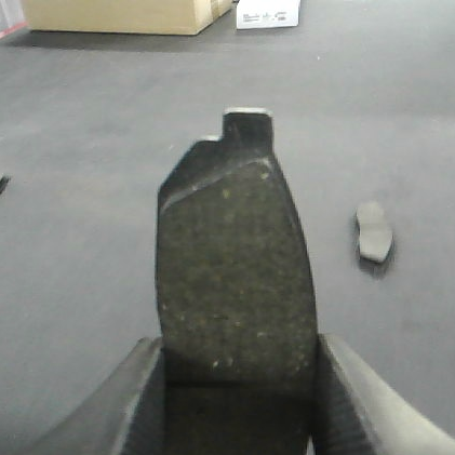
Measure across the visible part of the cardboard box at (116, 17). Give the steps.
Real size ≈ 47.8 cm
Endpoints: (26, 17), (217, 17)
Size in pixels = 217 − 26 = 191 px
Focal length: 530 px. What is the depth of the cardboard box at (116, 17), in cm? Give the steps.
Distance from the camera = focal length × real size / size in pixels = 530 × 47.8 / 191 = 132.6 cm
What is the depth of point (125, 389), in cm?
9.9
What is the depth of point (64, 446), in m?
0.08
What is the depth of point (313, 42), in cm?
112.8
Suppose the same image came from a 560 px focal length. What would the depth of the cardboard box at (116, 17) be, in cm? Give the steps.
Distance from the camera = focal length × real size / size in pixels = 560 × 47.8 / 191 = 140.1 cm
